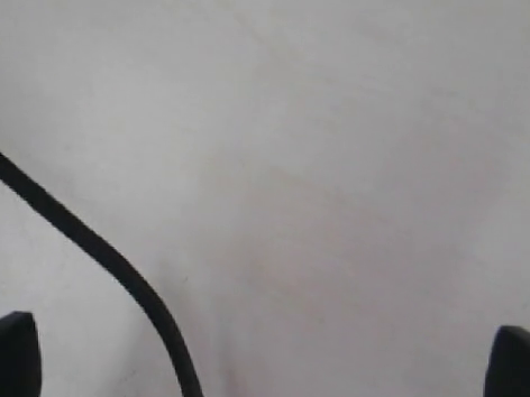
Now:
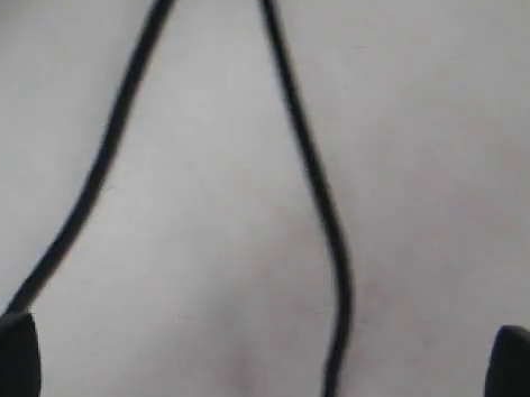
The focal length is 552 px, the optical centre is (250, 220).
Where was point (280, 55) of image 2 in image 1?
out of view
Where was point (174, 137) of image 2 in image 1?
out of view
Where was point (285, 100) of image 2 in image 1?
out of view
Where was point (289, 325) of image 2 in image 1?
out of view
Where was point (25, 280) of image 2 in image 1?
out of view
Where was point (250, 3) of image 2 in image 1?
out of view
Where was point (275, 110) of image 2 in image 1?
out of view
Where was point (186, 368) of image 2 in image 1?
out of view
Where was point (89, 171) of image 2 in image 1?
out of view
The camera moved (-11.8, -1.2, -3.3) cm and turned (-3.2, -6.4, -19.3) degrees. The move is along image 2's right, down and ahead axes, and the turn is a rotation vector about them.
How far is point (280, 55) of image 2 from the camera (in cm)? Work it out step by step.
Match in image 1: out of view, so can't triangulate
Estimated depth ≈ 25.6 cm
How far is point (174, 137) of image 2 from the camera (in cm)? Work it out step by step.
Match in image 1: out of view, so can't triangulate
Estimated depth ≈ 25.7 cm
